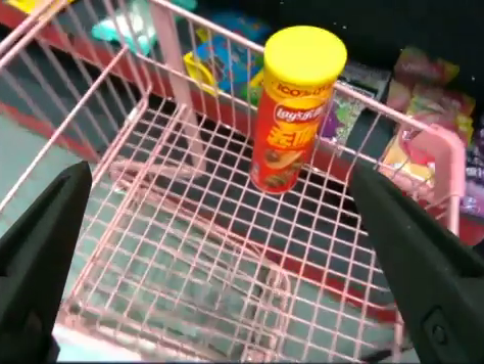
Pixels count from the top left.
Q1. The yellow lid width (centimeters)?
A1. 6.8 cm.

